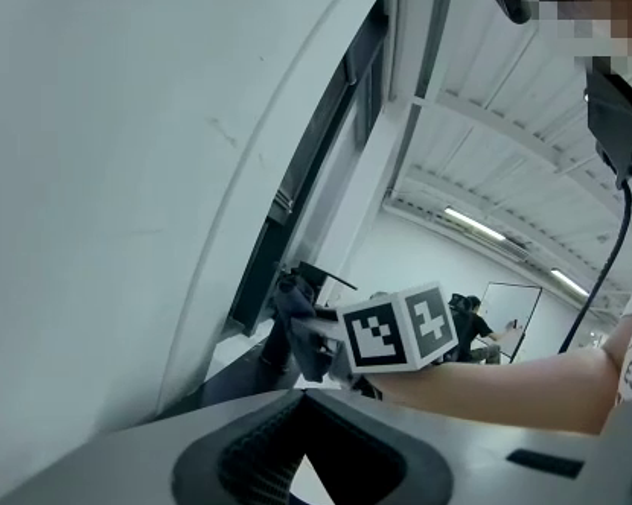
The actual distance between the surface at (x=287, y=251) and the surface at (x=328, y=95) is close to 853 millimeters.
Of the surface at (x=450, y=231) and the surface at (x=414, y=114), the one farther from the camera is the surface at (x=450, y=231).
Of the surface at (x=405, y=355) and the surface at (x=328, y=95), the lower depth value goes to the surface at (x=405, y=355).
